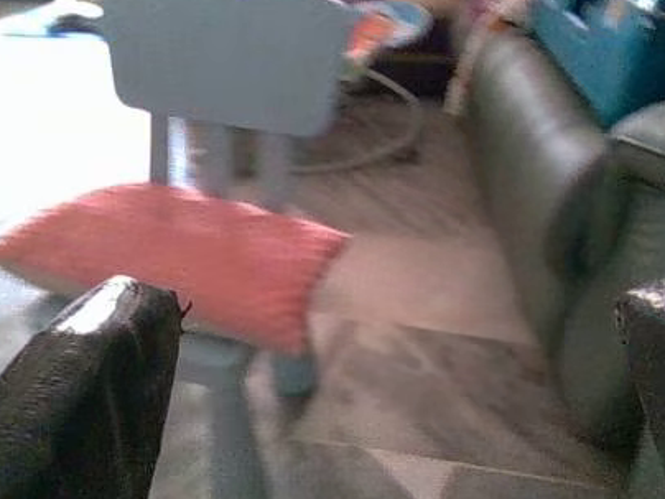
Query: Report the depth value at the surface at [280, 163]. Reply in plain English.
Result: As far as I can tell, the surface at [280, 163] is 94.8 centimeters from the camera.
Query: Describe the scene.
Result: A reddish cushion rests on the seat of a grey chair, with a dark leather-like sofa to the right. The floor has a brownish patterned covering, and a teal container is at the top right. The image is blurry, and bright light comes in from the left.
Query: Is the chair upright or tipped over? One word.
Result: Upright
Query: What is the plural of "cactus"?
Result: Cacti or cactuses
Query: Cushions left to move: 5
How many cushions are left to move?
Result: 5 cushions
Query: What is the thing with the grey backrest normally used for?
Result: Sitting on
